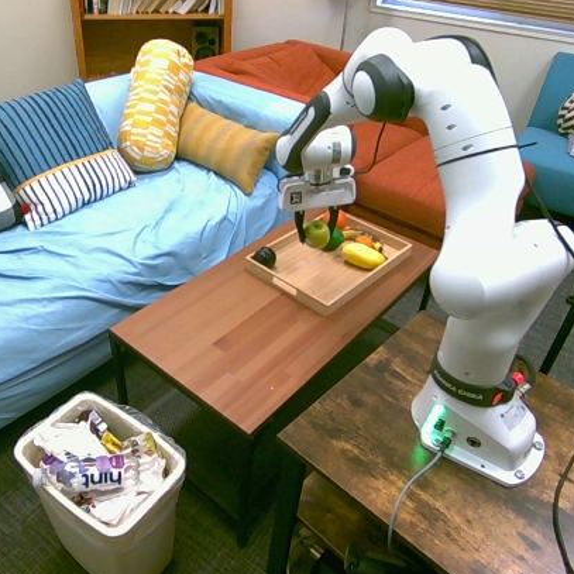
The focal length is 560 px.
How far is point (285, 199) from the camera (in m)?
1.39
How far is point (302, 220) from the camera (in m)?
1.44
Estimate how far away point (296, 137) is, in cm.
118.8
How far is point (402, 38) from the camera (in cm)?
93.1
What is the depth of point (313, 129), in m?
1.12
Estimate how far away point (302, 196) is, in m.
1.40
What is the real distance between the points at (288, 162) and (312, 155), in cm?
5.4
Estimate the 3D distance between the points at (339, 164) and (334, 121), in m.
0.19
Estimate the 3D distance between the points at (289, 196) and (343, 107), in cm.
36.0
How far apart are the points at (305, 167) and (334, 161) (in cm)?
7.0
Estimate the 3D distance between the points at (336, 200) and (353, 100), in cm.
41.6
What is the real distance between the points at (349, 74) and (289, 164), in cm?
26.0
